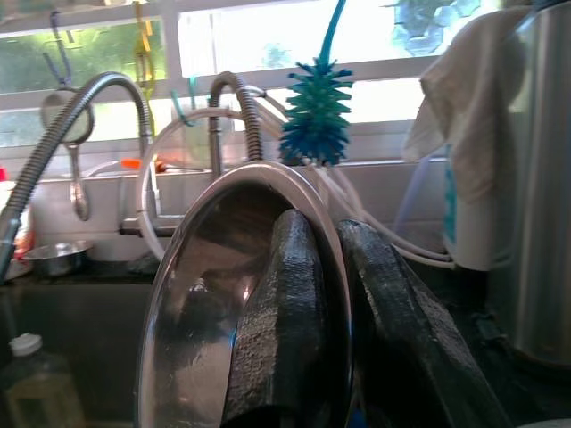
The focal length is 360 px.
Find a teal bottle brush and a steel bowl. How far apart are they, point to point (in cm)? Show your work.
Teal bottle brush: pixel (314, 131), depth ~ 30.2 cm
Steel bowl: pixel (60, 259), depth ~ 50.5 cm
Gap across the image ~ 37.0 cm
Depth gap = 50.5 - 30.2 = 20.3 cm
Distance = sqrt(gap across the image**2 + depth gap**2) = sqrt(37.0**2 + 20.3**2) = 42.2 cm
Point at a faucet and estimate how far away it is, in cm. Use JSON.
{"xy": [54, 134], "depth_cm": 31.5}
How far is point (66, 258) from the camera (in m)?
0.509
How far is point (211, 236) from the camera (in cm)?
17.6
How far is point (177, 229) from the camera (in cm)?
18.0
